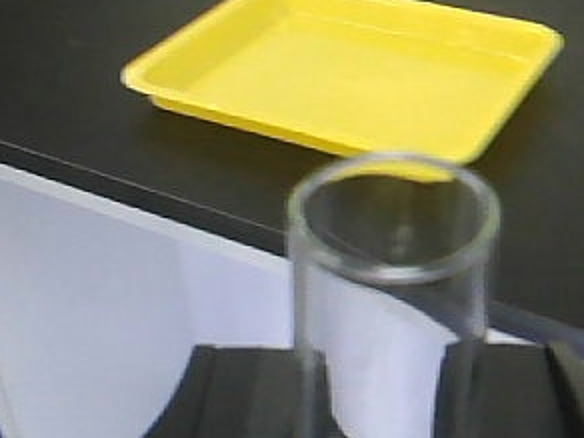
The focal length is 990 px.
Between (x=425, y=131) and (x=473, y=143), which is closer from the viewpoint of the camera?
(x=473, y=143)

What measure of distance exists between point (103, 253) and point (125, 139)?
36.7 cm

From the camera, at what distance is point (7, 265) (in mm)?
1111

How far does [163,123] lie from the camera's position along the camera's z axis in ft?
2.81

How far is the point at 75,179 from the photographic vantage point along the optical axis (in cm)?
81.0

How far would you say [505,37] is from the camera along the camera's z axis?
91.3 cm

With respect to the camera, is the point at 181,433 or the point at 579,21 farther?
the point at 579,21

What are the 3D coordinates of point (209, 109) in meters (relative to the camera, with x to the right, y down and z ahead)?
(-0.068, -0.091, 0.824)

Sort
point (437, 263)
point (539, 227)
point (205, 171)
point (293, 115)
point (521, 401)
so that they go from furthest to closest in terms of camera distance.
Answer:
1. point (293, 115)
2. point (205, 171)
3. point (539, 227)
4. point (521, 401)
5. point (437, 263)

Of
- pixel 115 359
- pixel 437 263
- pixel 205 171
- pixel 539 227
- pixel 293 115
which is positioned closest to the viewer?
pixel 437 263

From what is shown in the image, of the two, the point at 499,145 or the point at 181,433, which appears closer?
the point at 181,433

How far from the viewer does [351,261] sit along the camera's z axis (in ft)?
0.30

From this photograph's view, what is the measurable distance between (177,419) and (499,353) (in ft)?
0.13

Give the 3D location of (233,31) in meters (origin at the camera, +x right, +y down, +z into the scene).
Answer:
(-0.057, -0.183, 0.960)

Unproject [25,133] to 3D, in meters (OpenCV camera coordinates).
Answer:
(-0.224, -0.074, 0.859)

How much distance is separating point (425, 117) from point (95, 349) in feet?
1.93

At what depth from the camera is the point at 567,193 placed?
2.410ft

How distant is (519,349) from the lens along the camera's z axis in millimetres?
120

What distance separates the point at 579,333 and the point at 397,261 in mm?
538

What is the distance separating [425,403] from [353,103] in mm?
785

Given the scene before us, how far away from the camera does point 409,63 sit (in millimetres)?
924

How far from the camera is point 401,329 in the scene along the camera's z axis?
0.09 metres

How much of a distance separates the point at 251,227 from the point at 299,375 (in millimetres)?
626
